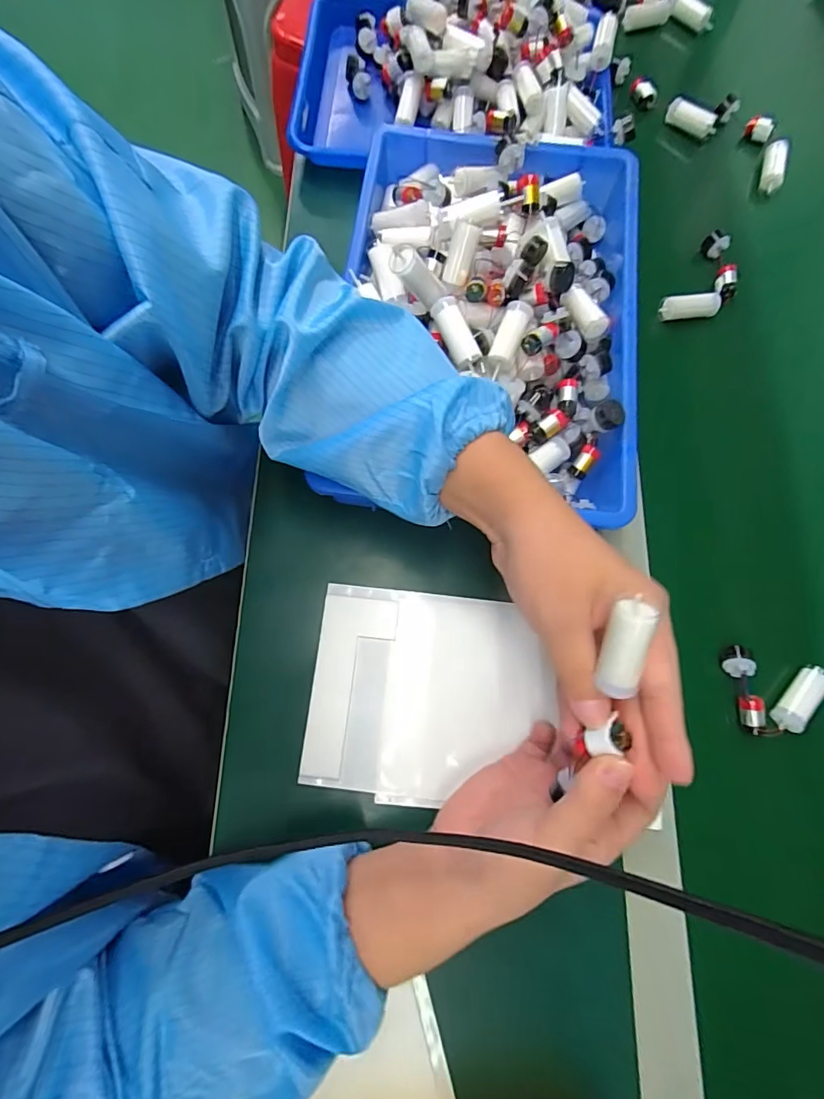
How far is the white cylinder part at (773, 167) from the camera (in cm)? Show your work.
Opposite edges: (778, 139), (768, 196)
Real size ≈ 6.3 cm
Size in pixels = √((778 - 768)² + (196 - 139)²) = 58 px
Focal length ≈ 480 px
Distance = focal length · real size / size in pixels = 480 · 6.3 / 58 = 52.1 cm
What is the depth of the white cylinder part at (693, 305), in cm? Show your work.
Opposite edges: (657, 310), (721, 305)
Real size ≈ 6.2 cm
Size in pixels = √((721 - 657)² + (310 - 305)²) = 64 px
Distance = focal length · real size / size in pixels = 480 · 6.2 / 64 = 46.5 cm
